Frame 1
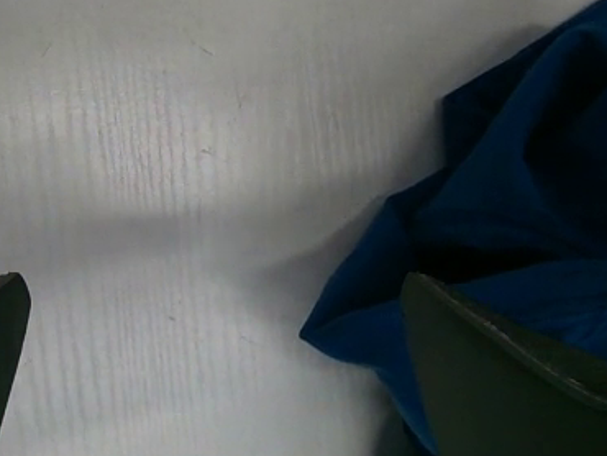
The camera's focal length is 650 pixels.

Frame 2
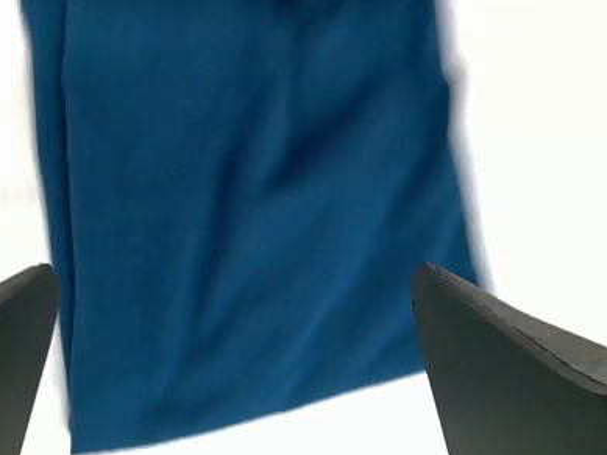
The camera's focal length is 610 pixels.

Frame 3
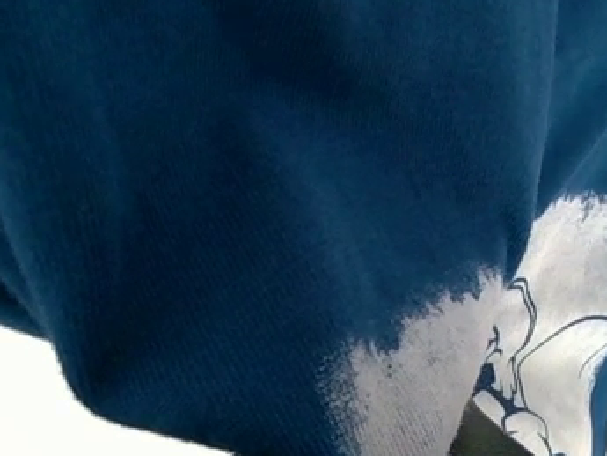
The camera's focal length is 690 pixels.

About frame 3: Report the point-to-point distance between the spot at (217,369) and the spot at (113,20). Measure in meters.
About 0.051 m.
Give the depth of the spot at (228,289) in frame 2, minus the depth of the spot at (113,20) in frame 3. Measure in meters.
0.170 m.
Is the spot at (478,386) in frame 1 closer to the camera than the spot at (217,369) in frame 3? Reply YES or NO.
NO.
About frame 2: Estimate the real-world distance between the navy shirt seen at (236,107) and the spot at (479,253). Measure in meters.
About 0.154 m.
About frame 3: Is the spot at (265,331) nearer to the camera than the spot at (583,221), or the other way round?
The spot at (265,331).
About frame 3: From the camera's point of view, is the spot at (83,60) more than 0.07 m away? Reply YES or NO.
YES.
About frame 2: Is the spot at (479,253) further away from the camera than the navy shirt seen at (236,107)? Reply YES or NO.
YES.
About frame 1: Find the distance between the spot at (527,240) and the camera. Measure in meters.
About 0.208 m.
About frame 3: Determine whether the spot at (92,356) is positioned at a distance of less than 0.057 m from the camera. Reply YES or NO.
NO.
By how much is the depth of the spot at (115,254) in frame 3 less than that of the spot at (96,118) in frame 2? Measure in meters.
0.149 m.
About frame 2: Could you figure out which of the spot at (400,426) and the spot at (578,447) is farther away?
The spot at (400,426).
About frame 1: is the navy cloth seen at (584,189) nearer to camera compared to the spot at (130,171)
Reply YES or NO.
NO.
